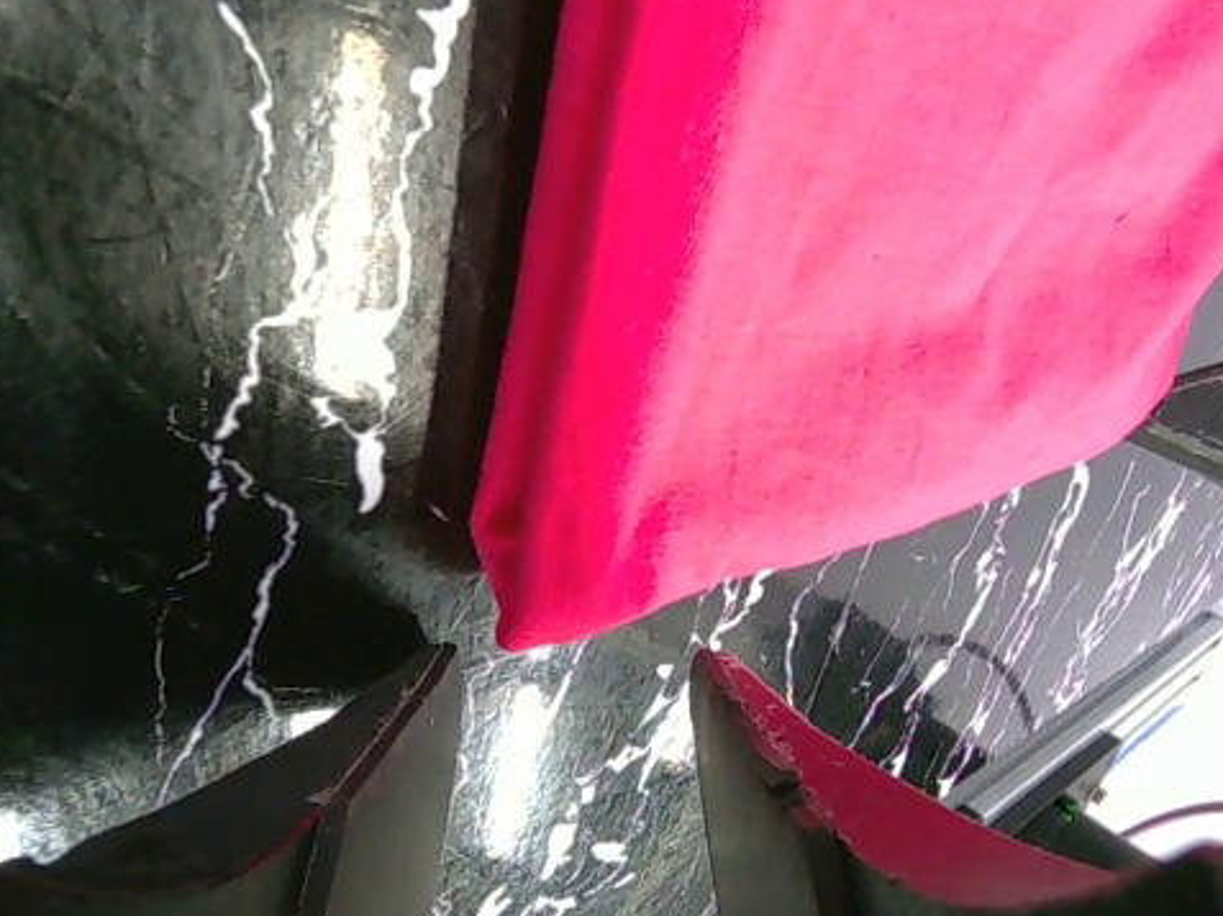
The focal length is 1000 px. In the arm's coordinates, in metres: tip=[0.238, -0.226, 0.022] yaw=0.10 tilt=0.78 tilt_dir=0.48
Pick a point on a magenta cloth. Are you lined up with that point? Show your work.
Magenta cloth: pixel (893, 201)
Spot straight below the gripper: (500, 628)
Error right in the picture: about 0.064 m
Error up in the picture: about 0.059 m
Picture right, in the arm's axes = (cos(yaw), sin(yaw)) = (cos(0.10), sin(0.10)) = (0.995, 0.100)
Picture up, in the arm's axes = (-sin(yaw), cos(yaw)) = (-0.100, 0.995)
Move = error right * picture right + error up * picture up = 0.064 * (0.995, 0.100) + 0.059 * (-0.100, 0.995) = (0.058, 0.065) m
Goal = tip + move = (0.238, -0.226) + (0.058, 0.065) = (0.296, -0.161) m
Length of the move = sqrt(0.058^2 + 0.065^2) = 0.087 m
Lined up (within 0.02 m)? 0.087 >= 0.02, so no
